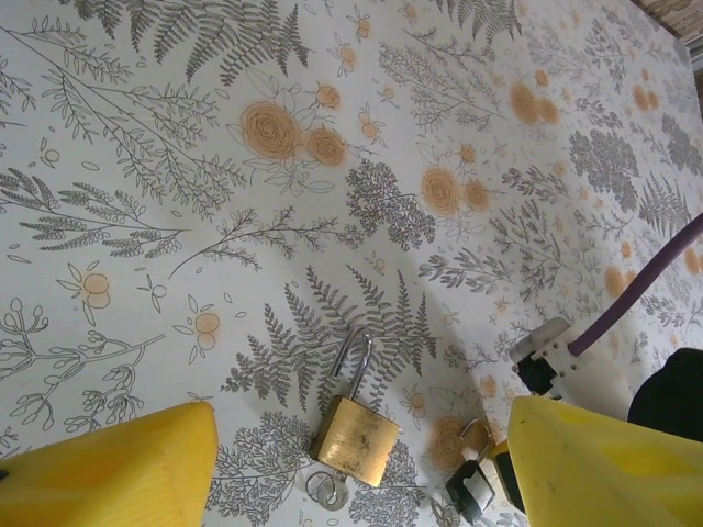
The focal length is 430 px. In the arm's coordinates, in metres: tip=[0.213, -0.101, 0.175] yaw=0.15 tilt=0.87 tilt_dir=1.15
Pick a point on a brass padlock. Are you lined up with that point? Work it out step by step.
Brass padlock: at (355, 439)
Where the gripper would land if lowered straight down: (197, 394)
Error right in the picture ~ 0.089 m
Error up in the picture ~ -0.029 m
Picture right, in the arm's axes = (cos(yaw), sin(yaw)) = (cos(0.15), sin(0.15)) = (0.989, 0.149)
Picture up, in the arm's axes = (-sin(yaw), cos(yaw)) = (-0.149, 0.989)
Move = error right * picture right + error up * picture up = 0.089 * (0.989, 0.149) + (-0.029) * (-0.149, 0.989) = (0.092, -0.015) m
New position = tip + move = (0.213, -0.101) + (0.092, -0.015) = (0.305, -0.116) m
Length of the move = sqrt(0.092**2 + (-0.015)**2) = 0.093 m
Lined up (within 0.02 m)? 0.093 >= 0.02, so no
